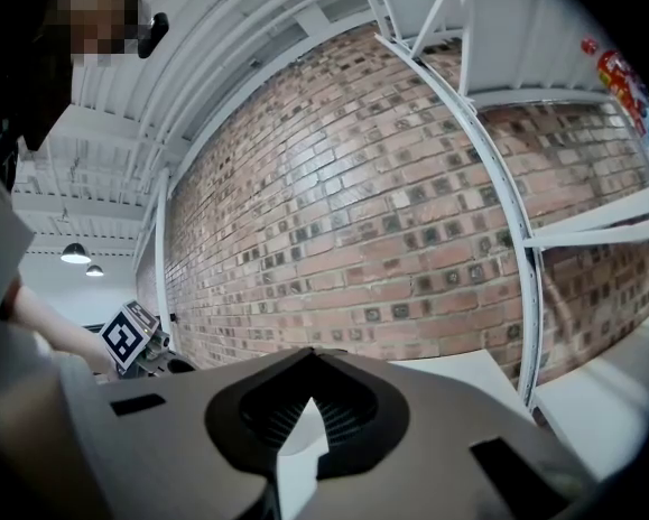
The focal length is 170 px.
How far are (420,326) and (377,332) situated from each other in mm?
125

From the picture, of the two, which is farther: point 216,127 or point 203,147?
point 203,147

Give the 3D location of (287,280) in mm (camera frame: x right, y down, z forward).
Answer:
(-140, 79, 627)

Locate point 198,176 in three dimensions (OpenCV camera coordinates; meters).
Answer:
(-1.019, -0.700, 1.108)

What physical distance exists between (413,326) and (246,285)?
0.70m

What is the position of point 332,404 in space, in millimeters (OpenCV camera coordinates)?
(6, 81, 78)

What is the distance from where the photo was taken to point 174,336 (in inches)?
55.08

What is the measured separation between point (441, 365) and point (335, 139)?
77.8 cm

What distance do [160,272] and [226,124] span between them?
1406 millimetres

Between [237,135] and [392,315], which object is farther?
[237,135]

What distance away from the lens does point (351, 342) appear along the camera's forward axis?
503 millimetres

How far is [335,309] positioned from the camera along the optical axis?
0.53m

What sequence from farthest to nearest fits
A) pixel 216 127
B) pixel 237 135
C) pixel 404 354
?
pixel 216 127 → pixel 237 135 → pixel 404 354

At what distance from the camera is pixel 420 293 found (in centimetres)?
42.1

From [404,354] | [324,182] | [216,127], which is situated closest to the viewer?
[404,354]

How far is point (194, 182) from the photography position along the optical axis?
115.2 cm

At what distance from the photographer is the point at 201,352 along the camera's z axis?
3.373ft

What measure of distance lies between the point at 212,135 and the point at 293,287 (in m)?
1.48

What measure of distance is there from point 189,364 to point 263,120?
1.10 meters

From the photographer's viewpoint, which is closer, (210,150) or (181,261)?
(210,150)

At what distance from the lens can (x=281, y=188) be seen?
0.66 metres

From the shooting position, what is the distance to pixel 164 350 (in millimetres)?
189

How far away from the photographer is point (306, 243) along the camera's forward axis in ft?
1.94
